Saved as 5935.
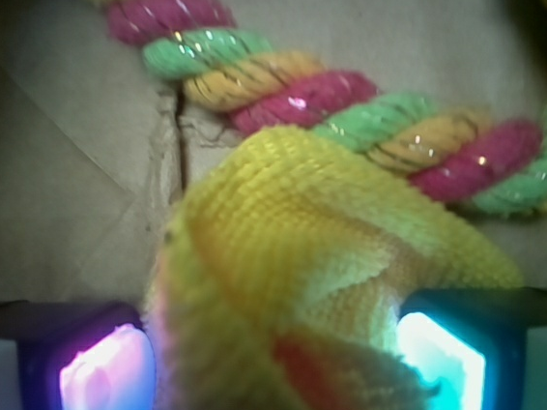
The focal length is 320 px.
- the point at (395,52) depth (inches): 2.7
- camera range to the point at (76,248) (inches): 2.9
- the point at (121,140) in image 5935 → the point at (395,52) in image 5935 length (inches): 2.5
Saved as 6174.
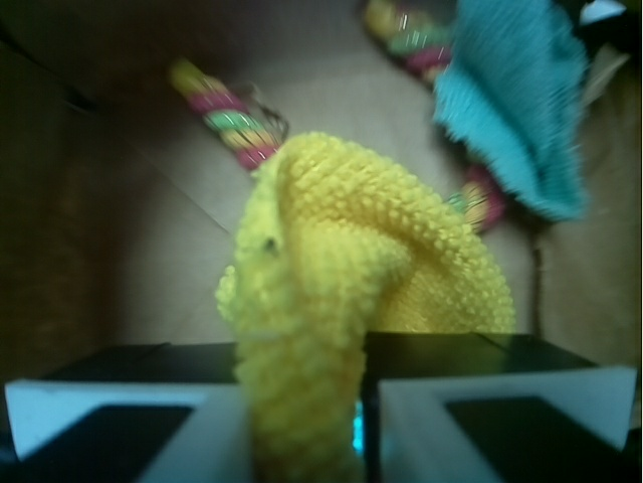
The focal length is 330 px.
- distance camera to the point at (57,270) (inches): 5.6
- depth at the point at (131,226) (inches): 5.9
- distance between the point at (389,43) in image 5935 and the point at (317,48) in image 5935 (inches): 0.6
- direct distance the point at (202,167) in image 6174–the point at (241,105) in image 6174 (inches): 1.4
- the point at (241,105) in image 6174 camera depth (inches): 5.1
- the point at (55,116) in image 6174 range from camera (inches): 5.2
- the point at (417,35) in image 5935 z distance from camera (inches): 2.7
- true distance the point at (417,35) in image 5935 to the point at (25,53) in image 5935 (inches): 3.7
